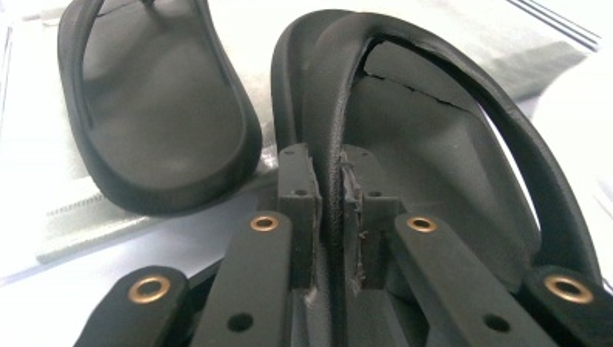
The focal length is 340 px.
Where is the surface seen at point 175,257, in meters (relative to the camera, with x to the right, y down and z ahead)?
(-0.066, 0.043, 0.167)

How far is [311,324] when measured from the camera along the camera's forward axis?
0.089m

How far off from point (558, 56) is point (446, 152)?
194 mm

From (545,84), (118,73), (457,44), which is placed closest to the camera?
(118,73)

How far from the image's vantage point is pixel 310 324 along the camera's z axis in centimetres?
8.9

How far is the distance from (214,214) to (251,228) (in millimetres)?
117

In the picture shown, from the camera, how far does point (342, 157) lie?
104 mm

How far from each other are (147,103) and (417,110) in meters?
0.154

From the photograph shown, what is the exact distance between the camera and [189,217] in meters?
0.182

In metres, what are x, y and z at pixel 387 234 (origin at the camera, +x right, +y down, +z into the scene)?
(0.019, 0.015, 0.080)

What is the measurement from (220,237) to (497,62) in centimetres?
26.0

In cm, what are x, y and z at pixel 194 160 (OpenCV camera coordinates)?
(-5.4, -0.6, 16.1)

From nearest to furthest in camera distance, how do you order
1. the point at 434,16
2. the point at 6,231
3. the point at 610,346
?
the point at 610,346 < the point at 6,231 < the point at 434,16

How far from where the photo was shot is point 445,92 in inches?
7.81

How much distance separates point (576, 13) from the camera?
34.8 centimetres

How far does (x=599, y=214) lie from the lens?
0.557 ft

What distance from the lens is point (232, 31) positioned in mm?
295

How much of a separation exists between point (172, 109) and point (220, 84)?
1.22 inches

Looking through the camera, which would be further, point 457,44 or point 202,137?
point 457,44

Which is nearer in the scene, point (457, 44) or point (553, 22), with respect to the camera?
point (457, 44)

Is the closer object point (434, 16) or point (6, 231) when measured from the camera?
point (6, 231)

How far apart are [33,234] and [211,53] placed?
140 millimetres

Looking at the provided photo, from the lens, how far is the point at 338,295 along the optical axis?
89mm
